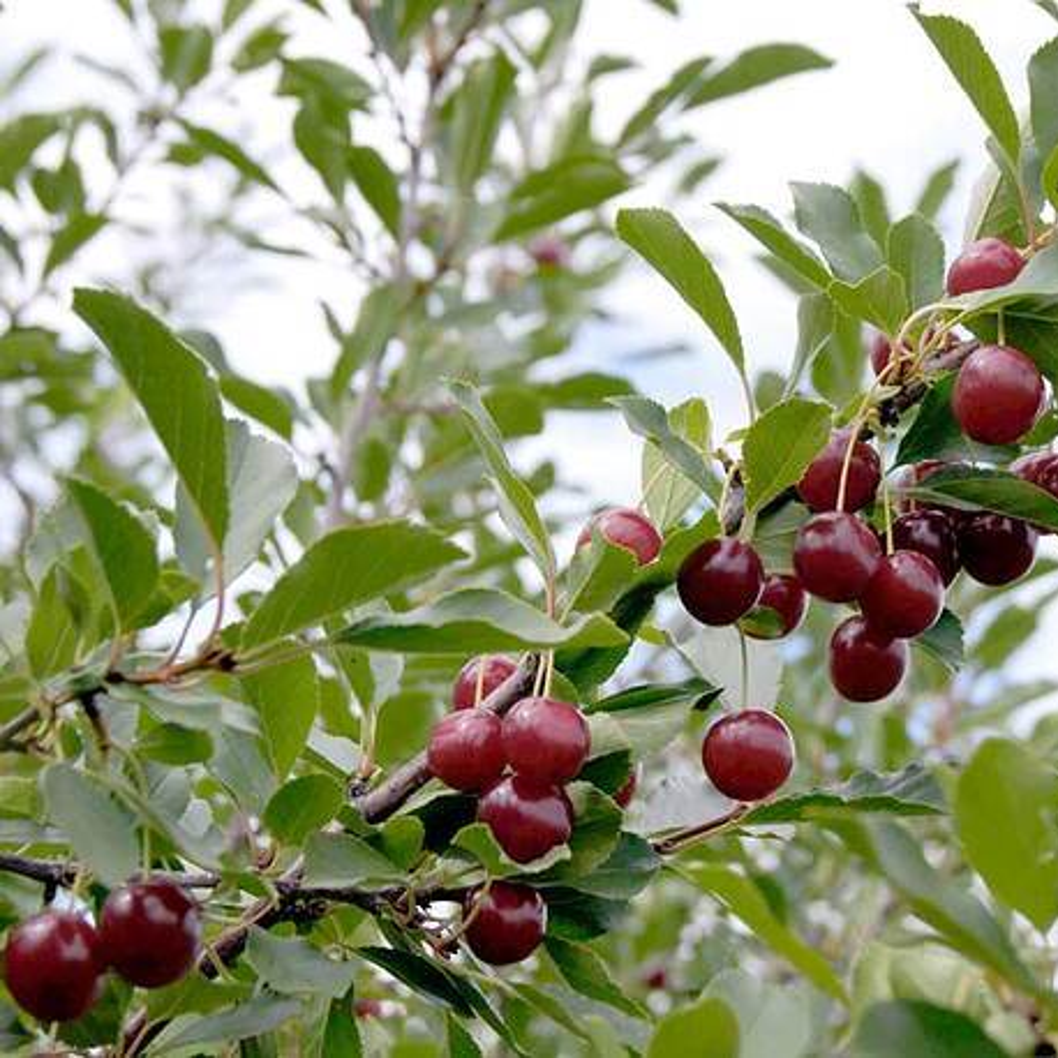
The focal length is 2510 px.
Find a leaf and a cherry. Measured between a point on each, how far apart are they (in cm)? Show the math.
Leaf: pixel (167, 396), depth ≈ 43.1 cm
Cherry: pixel (151, 934), depth ≈ 43.5 cm
Gap across the image ≈ 9.3 cm
Depth gap = 43.5 − 43.1 = 0.4 cm
Straight-line distance = √(gap across the image² + depth gap²) = √(9.3² + 0.4²) = 9.3 cm
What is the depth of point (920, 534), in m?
0.498
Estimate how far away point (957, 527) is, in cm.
50.4
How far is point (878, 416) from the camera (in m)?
0.495
